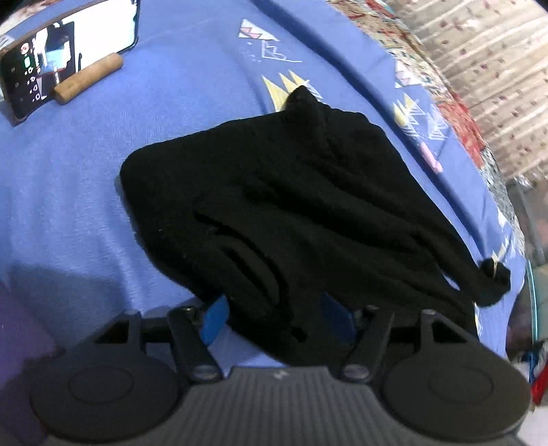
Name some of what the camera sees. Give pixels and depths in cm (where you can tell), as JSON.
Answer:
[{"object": "black pants", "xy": [291, 192], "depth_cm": 19.5}, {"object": "phone", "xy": [69, 51]}, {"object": "blue patterned sheet", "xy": [103, 178], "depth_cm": 14.1}, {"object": "flowered blanket", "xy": [480, 69]}, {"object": "wooden cylinder", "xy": [89, 79], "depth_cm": 15.3}]

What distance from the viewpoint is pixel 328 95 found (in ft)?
1.158

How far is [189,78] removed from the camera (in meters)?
0.210

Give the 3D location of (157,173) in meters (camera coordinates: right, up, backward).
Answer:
(-0.079, 0.040, -0.147)

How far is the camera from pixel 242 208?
0.573ft

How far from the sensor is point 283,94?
278 mm

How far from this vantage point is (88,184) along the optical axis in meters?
0.134

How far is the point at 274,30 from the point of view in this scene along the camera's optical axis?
0.363m

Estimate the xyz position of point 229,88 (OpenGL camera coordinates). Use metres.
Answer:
(-0.051, 0.152, -0.232)

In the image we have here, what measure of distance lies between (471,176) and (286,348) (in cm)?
67.5

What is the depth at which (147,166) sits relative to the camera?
14.5 cm

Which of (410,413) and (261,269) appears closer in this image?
(410,413)

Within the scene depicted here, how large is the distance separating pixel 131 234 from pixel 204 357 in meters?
0.112

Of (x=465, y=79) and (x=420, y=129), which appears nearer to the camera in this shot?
(x=420, y=129)

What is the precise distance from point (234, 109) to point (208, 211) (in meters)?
0.125

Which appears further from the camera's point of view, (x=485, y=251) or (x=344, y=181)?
(x=485, y=251)

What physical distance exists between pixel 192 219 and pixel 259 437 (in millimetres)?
135

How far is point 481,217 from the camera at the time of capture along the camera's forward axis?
21.48 inches
